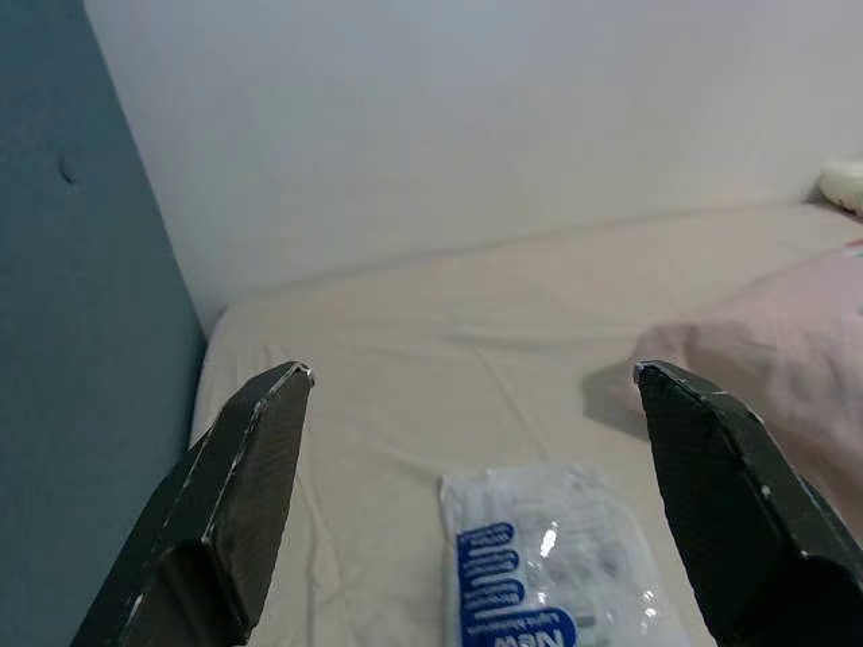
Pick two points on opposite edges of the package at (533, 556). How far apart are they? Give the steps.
True span ≈ 17.8 cm
Edge pixels: (447, 556), (650, 556)
Span in the image = 650 - 447 = 203 px
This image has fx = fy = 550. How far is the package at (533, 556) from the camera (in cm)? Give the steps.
Distance = focal length * true span / span in the image = 550 * 17.8 / 203 = 48.2 cm
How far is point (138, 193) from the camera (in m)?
0.644
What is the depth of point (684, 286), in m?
0.823
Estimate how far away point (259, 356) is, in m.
0.767
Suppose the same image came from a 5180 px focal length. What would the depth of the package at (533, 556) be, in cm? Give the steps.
Distance = focal length * true span / span in the image = 5180 * 17.8 / 203 = 454.2 cm
